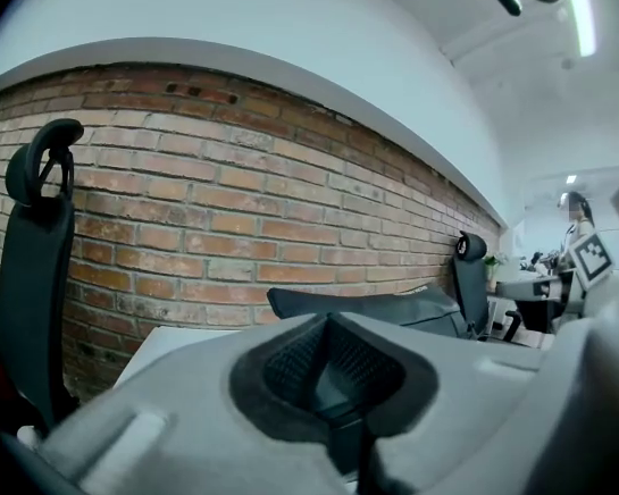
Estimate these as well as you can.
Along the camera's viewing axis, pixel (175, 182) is 34.8cm out.
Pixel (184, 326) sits 37.6cm from the camera.
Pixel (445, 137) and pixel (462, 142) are 26.8cm apart.
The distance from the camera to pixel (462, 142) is 63.6cm.
